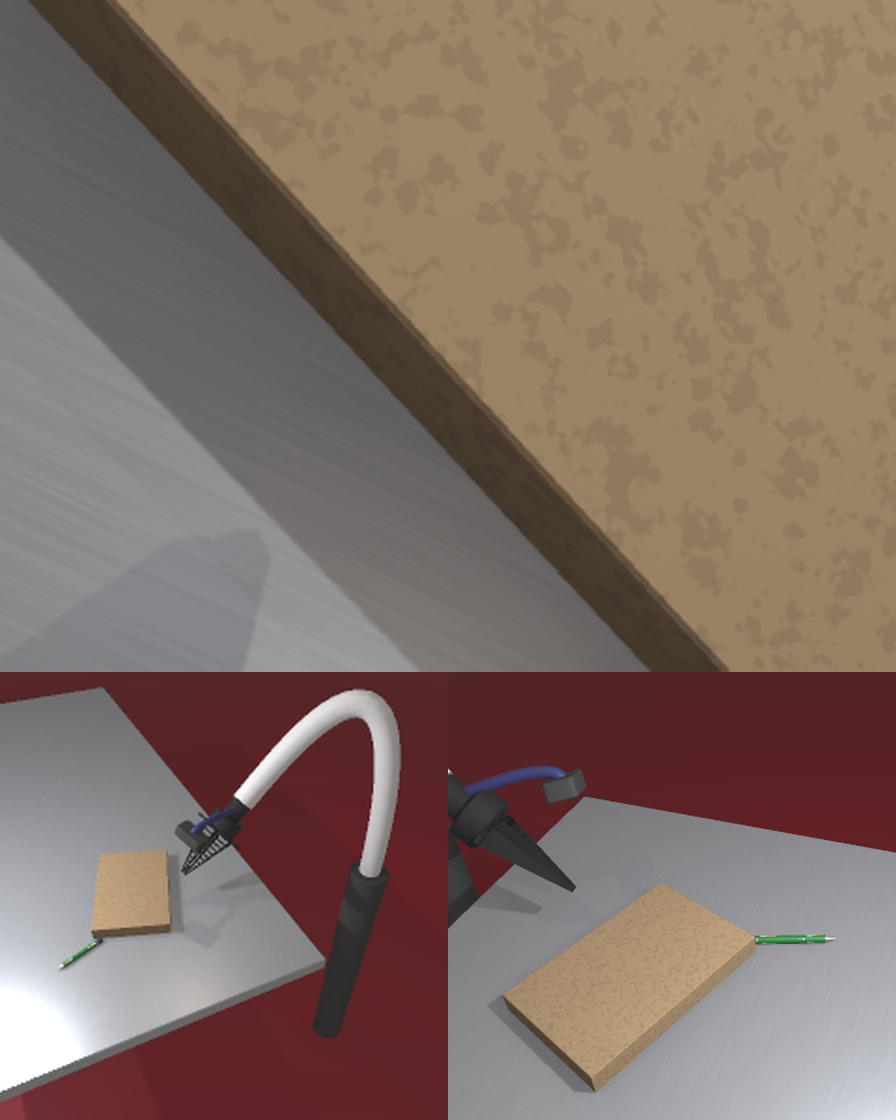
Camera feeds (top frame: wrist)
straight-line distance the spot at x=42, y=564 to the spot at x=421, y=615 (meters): 0.055
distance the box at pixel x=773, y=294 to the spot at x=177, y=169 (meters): 0.093
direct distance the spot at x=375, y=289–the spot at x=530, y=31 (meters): 0.047
